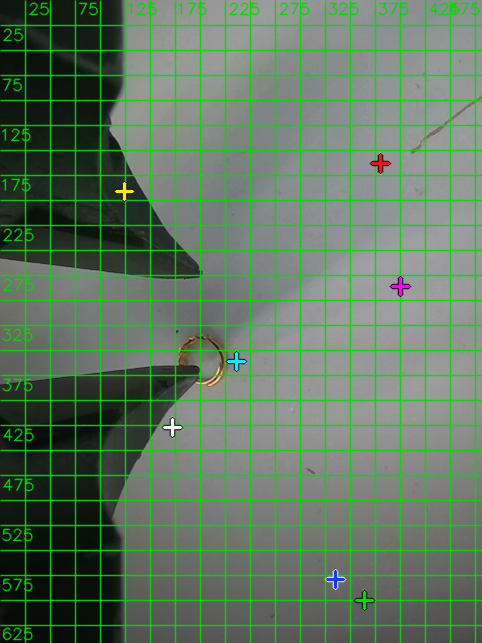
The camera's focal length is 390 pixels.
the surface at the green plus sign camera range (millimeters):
128
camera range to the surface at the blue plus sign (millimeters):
132
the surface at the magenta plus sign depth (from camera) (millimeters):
128
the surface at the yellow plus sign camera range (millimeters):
79
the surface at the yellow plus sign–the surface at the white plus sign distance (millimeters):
111
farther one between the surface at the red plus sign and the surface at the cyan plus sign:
surface at the cyan plus sign
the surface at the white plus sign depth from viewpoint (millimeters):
165
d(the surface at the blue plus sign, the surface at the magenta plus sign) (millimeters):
101
